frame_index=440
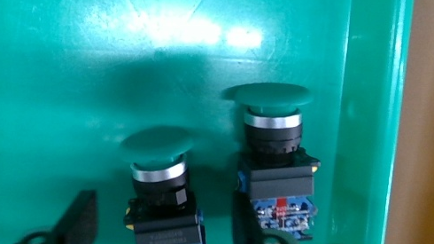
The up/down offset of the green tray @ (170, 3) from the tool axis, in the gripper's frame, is 10.0 cm up.
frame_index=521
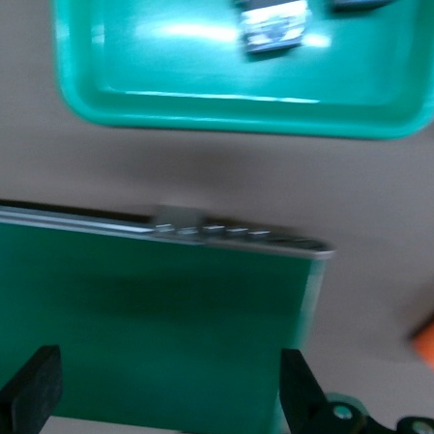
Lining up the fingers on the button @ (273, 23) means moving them 5.8 cm to the right and 17.3 cm up.
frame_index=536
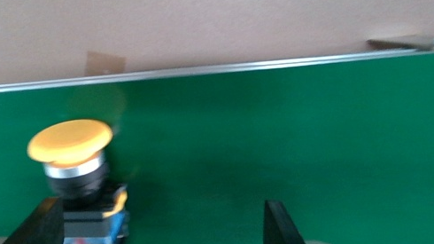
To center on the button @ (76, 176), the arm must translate left.
